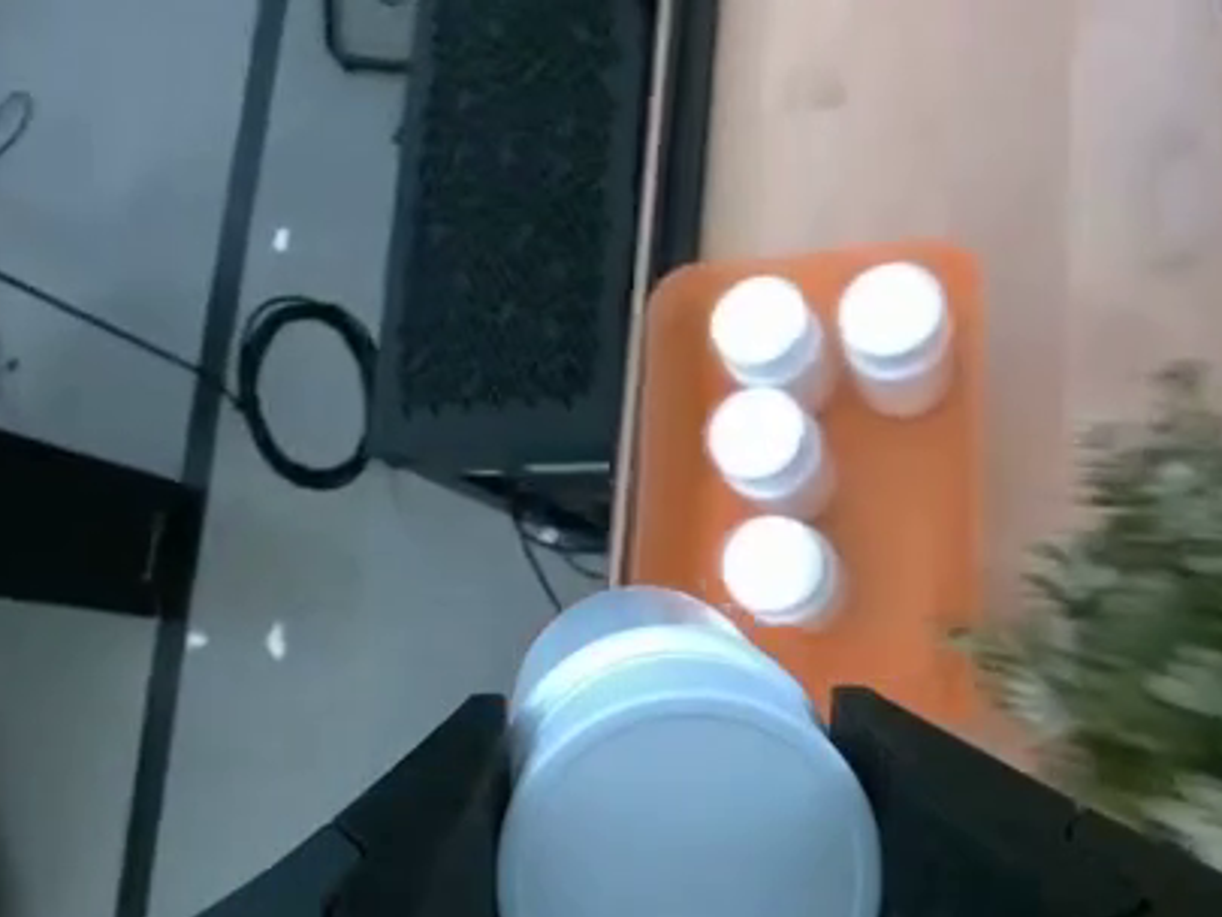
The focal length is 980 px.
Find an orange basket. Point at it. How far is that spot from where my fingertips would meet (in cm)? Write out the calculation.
Where the fingertips would meet: at (660, 725), depth ≈ 11.0 cm
Orange basket: at (900, 517), depth ≈ 40.9 cm
Forward = object depth - fingertip depth = 40.9 - 11.0 = 29.9 cm
Right of the fingertips ≈ 12.9 cm
Down from the fingertips ≈ -3.5 cm
Distance = sqrt(forward^2 + right^2 + down^2) = sqrt(29.9^2 + 12.9^2 + (-3.5)^2) = 32.8 cm
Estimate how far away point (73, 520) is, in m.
1.478
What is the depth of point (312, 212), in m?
1.670
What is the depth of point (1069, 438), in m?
0.389
